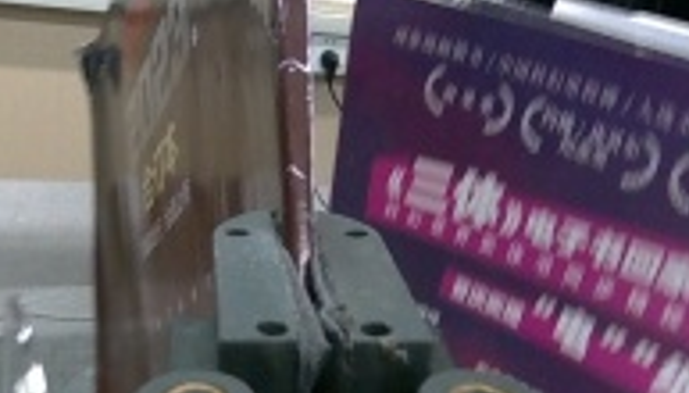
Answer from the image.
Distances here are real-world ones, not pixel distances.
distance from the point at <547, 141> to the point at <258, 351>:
17.3 centimeters
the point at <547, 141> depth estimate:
23.4 centimeters
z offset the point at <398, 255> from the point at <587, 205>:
5.4 centimeters
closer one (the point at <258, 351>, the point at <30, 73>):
the point at <258, 351>
